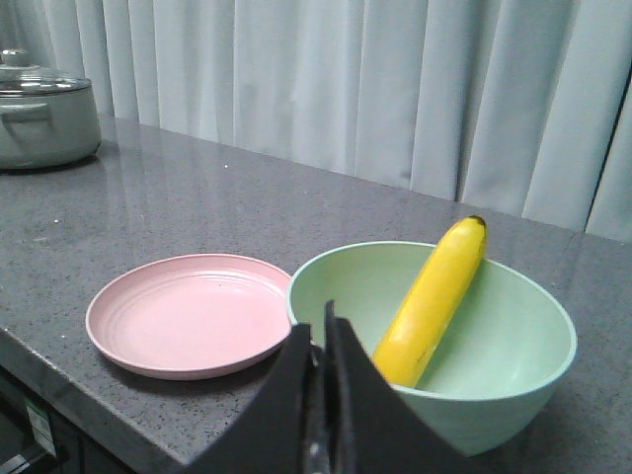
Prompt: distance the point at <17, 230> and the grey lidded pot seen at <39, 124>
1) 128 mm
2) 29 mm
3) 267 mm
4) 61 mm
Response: 3

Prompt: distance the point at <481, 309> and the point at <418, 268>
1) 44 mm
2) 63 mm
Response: 2

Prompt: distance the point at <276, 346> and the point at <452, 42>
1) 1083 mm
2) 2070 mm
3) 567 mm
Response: 3

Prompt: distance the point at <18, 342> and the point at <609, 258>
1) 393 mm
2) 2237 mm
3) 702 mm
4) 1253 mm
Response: 3

